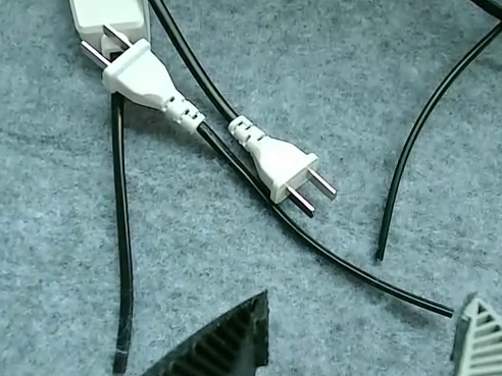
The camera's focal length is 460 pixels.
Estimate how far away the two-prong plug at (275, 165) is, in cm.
18.8
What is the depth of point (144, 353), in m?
0.175
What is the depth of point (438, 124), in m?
0.209
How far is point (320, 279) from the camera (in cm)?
18.7
